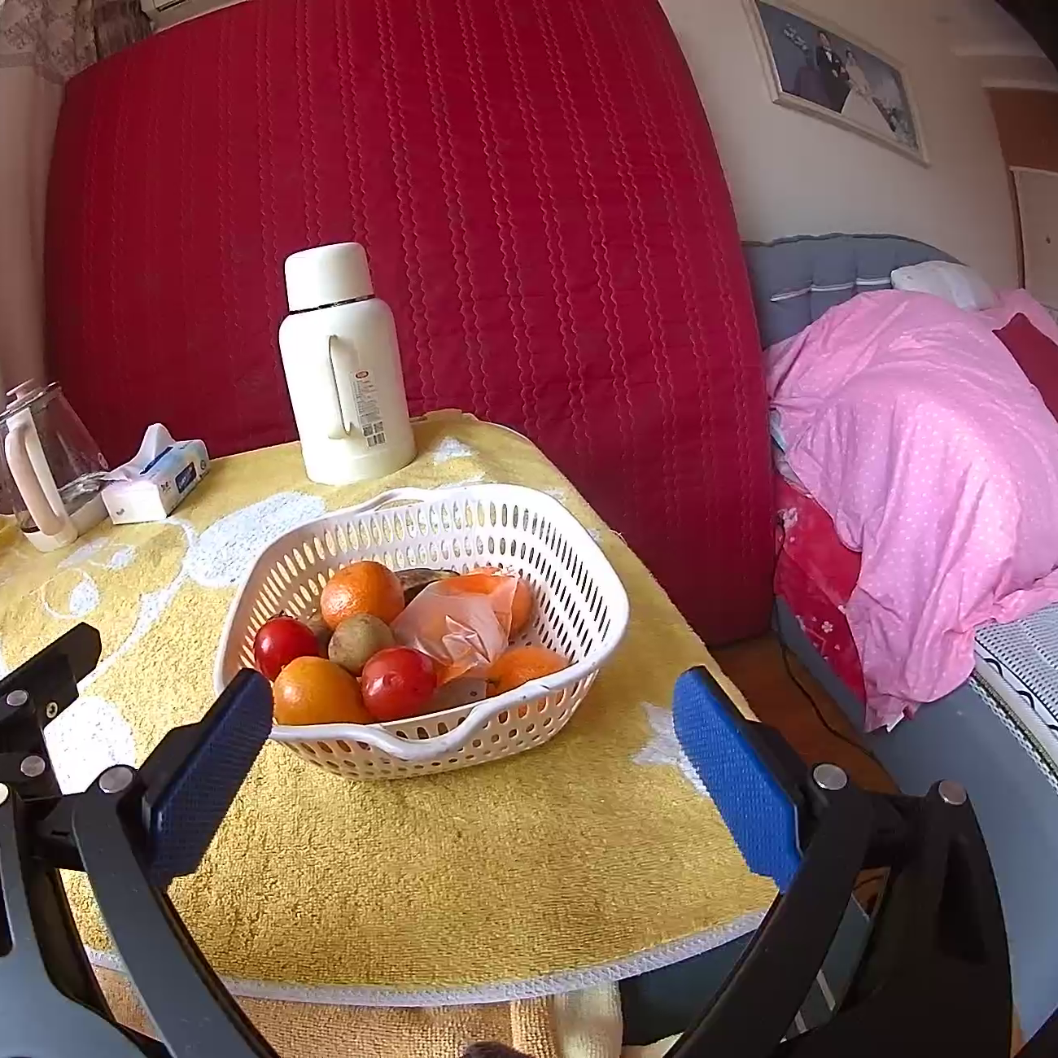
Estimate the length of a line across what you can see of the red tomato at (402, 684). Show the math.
Physical size ≈ 2.8 cm
Edges: (361, 684), (436, 684)
Apparent size = 436 - 361 = 75 px
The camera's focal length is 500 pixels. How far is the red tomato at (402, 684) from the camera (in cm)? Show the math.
Depth = focal length · physical size / apparent size = 500 · 2.8 / 75 = 18.7 cm
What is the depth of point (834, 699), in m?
0.855
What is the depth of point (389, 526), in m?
0.288
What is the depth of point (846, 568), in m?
0.832
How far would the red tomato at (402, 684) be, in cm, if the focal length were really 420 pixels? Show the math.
Depth = focal length · physical size / apparent size = 420 · 2.8 / 75 = 15.7 cm
